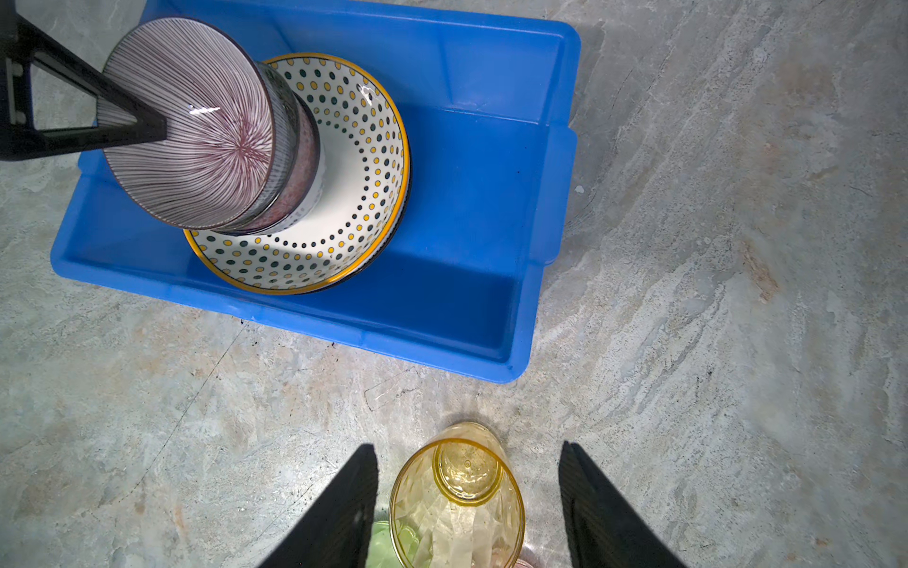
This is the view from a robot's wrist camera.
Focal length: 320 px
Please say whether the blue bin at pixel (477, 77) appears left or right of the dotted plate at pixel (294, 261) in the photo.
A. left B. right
B

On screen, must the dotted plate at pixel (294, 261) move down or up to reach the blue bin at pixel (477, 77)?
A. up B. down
A

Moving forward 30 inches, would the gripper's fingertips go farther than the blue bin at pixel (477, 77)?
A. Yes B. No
A

